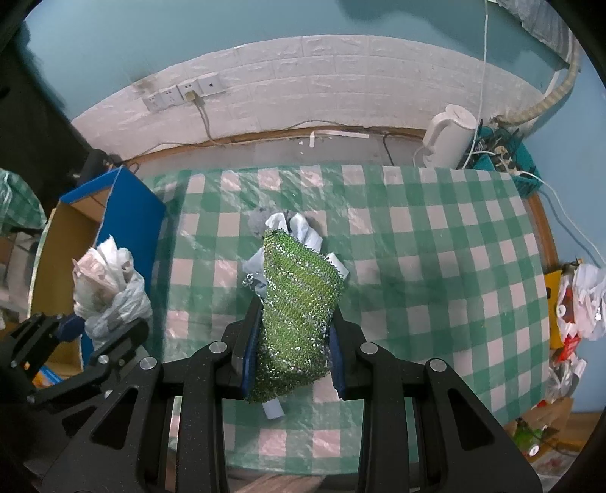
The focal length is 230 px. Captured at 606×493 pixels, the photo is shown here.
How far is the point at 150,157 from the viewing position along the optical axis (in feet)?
3.071

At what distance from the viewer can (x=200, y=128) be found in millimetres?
822

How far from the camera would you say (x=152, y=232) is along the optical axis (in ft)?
0.991

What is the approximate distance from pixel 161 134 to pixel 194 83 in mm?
319

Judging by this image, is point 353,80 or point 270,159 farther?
point 270,159

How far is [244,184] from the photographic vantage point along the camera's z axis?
1.060ft

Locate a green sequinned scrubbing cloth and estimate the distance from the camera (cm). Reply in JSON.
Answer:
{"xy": [298, 299], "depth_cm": 9.3}

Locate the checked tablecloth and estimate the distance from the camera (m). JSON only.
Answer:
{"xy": [435, 265], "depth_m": 0.269}

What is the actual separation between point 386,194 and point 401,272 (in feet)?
0.359

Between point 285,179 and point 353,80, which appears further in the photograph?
point 353,80

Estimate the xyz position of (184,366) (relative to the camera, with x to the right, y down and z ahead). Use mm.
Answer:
(-40, 44, 71)

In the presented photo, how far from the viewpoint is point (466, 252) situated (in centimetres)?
26.6

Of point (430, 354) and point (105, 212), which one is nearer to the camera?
point (105, 212)

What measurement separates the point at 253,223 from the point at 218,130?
0.757m

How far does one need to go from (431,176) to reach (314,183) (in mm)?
179

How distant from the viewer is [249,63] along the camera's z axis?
56.6 cm

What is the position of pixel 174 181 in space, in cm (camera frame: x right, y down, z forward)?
(-19.9, -10.7, 34.9)

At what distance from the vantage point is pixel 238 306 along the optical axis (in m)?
0.274

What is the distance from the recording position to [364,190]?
30.4 centimetres
